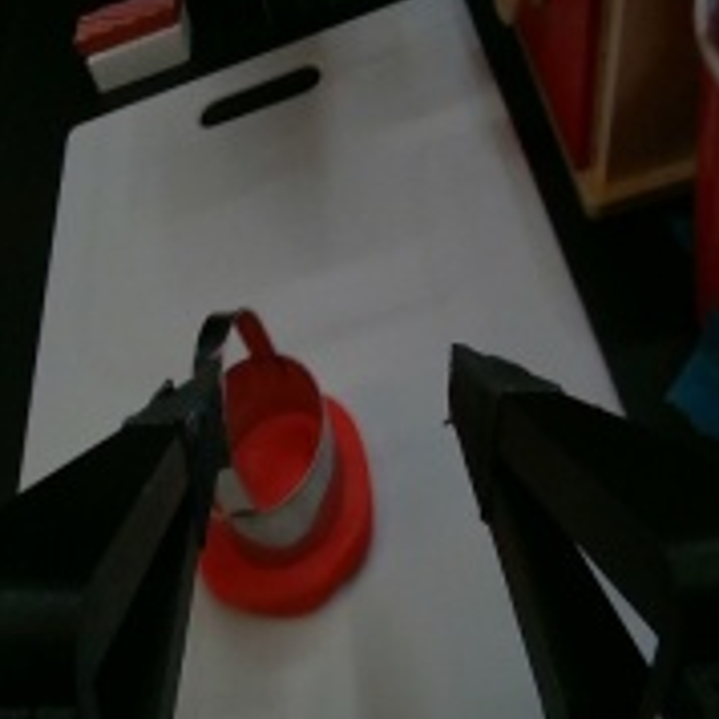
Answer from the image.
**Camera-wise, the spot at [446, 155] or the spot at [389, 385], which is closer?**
the spot at [389, 385]

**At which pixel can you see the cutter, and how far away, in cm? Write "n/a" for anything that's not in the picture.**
[280, 462], 25.4 cm

